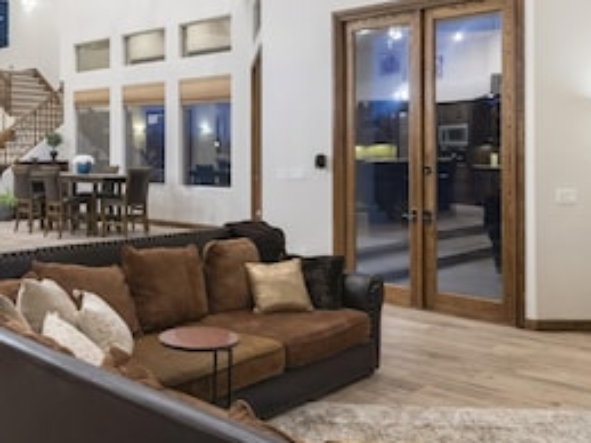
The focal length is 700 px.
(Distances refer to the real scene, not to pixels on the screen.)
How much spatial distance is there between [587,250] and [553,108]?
1.13 meters

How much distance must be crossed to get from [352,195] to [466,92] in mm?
1400

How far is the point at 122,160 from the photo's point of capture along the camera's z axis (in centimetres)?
1221

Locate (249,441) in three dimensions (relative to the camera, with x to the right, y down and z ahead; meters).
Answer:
(-0.09, 0.40, 1.36)

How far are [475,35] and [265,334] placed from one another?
11.2ft

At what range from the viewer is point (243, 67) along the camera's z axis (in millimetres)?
10209

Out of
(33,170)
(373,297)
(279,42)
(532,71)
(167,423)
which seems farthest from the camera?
(33,170)

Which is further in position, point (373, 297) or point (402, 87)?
point (402, 87)

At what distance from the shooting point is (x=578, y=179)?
592cm

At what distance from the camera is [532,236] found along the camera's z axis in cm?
590

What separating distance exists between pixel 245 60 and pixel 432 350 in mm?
6097

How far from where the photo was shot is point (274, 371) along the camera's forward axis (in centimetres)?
387

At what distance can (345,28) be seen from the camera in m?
6.63

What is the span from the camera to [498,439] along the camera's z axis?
379 centimetres

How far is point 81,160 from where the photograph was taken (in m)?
10.8

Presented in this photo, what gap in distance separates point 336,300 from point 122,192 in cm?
612

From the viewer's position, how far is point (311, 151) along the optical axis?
6.91 m

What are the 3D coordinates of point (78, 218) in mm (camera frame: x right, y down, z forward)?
(-3195, -50, 9988)

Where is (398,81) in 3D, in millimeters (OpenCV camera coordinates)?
(887, -1274, 6399)

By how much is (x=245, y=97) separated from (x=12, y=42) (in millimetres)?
7894

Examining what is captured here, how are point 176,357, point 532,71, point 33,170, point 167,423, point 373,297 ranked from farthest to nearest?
1. point 33,170
2. point 532,71
3. point 373,297
4. point 176,357
5. point 167,423

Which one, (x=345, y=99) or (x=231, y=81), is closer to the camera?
(x=345, y=99)

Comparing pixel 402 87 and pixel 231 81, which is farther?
pixel 231 81
